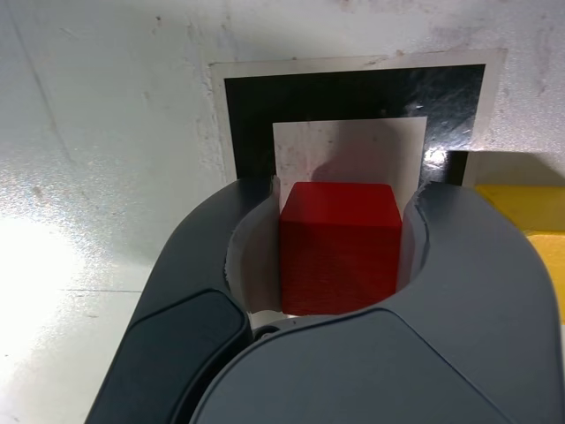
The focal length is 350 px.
So how far away from us is the red cube at (340, 242) in this picture?
Answer: I'd say 10.9 cm.
Tell me the distance from the camera to the surface at (290, 148).
Answer: Its depth is about 14.7 cm.
From this vantage point, how far off is the surface at (410, 159)?
Answer: Close to 14.4 cm.
Could you tell me how far apart the red cube at (340, 242) and the surface at (14, 411) really are?
Answer: My estimate is 31.6 cm.
Find the depth of the surface at (198, 21).
Answer: It's about 12.7 cm away.
Can you tell me whether the surface at (302, 215) or the surface at (14, 411) is closer to the camera?
Answer: The surface at (302, 215), I think.
How far would I have to move to get from the surface at (192, 127) to the surface at (410, 159) in a straight line?
Answer: I get 9.3 cm.
